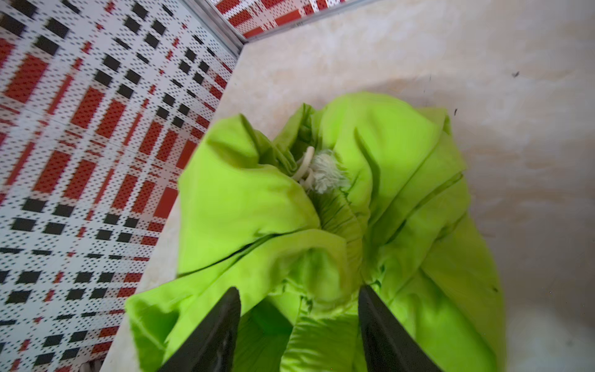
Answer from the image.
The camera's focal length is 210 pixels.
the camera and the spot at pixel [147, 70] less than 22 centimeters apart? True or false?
false
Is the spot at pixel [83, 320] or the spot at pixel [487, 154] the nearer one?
the spot at pixel [487, 154]
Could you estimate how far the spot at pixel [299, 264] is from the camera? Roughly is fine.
13 centimeters
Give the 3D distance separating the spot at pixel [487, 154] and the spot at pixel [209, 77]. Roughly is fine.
57 centimeters
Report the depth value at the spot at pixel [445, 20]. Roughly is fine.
22 centimeters
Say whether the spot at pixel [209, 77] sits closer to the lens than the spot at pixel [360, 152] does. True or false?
false
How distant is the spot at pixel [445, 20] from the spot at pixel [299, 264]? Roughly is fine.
28 centimeters
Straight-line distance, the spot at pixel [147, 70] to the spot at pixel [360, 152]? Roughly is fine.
50 centimeters
